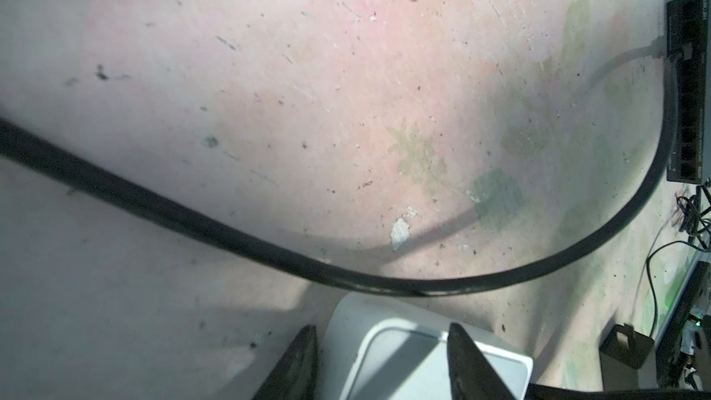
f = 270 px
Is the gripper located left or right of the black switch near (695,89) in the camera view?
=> left
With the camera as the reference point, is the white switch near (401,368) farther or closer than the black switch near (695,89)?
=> closer
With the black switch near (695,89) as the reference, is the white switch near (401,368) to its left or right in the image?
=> left
